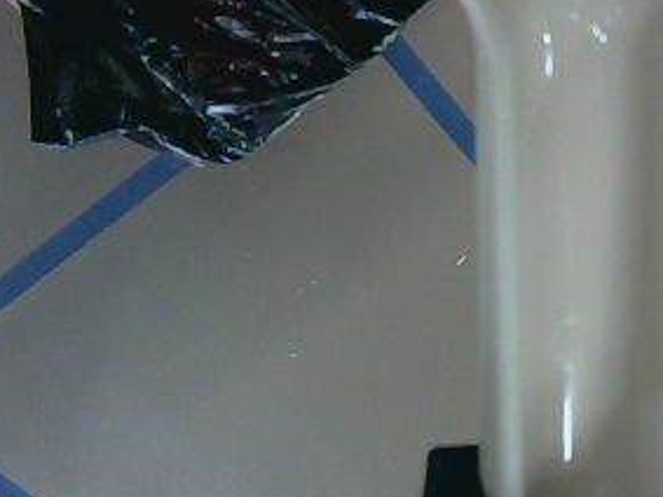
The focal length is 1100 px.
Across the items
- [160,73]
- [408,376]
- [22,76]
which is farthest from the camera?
[408,376]

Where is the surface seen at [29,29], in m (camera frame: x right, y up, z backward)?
(-0.070, 0.052, -0.274)

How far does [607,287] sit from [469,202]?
10.44 inches

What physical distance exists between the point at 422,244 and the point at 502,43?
0.269m

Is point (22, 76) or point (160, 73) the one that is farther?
point (22, 76)

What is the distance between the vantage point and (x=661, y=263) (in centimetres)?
14.5

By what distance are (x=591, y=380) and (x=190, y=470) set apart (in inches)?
13.42

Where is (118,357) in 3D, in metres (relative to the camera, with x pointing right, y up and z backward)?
(-0.080, -0.042, -0.440)

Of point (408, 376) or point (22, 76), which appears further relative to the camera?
point (408, 376)

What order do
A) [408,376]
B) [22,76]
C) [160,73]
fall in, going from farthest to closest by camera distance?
[408,376] → [22,76] → [160,73]

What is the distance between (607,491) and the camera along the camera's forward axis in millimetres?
144

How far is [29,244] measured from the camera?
0.417 metres

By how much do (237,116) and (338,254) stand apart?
14.1cm

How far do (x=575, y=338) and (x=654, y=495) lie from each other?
0.024 m

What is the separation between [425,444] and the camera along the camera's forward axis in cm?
46.0

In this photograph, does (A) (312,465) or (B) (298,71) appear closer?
(B) (298,71)

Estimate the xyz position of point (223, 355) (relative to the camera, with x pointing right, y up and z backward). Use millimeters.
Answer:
(-41, -42, -439)

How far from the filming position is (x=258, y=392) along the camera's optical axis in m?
0.448

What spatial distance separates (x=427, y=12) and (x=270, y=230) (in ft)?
0.328

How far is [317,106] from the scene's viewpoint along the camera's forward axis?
1.287ft

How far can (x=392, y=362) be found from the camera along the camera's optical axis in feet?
1.449

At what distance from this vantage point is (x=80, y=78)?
0.278m

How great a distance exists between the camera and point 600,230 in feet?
0.480
